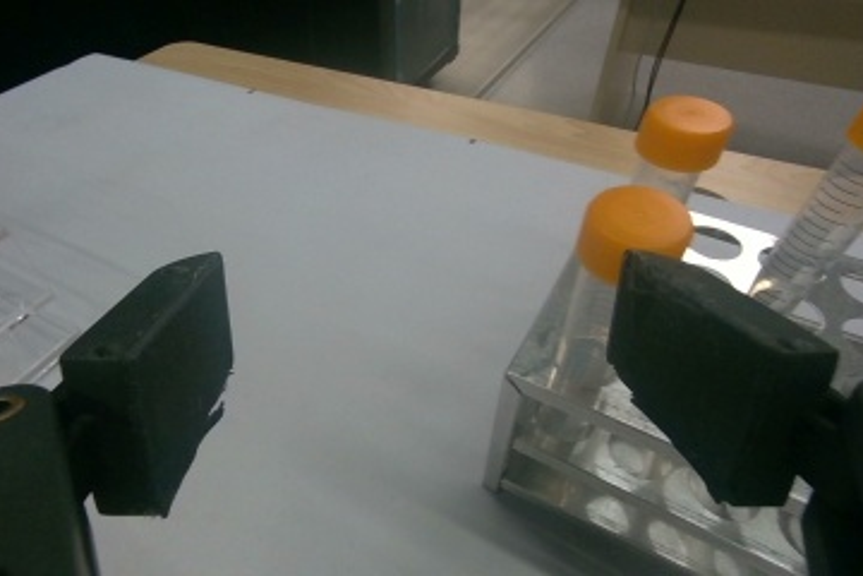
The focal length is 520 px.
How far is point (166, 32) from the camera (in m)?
1.23
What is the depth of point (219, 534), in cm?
18.7
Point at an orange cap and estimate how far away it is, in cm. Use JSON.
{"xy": [636, 217], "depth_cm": 10.4}
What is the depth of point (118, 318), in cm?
7.5
